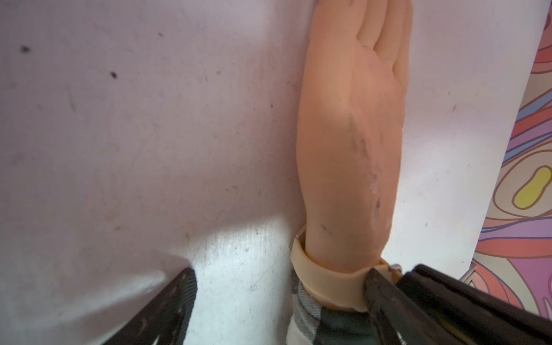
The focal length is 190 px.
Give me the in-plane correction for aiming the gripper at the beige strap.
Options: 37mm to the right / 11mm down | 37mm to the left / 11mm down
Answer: 37mm to the right / 11mm down
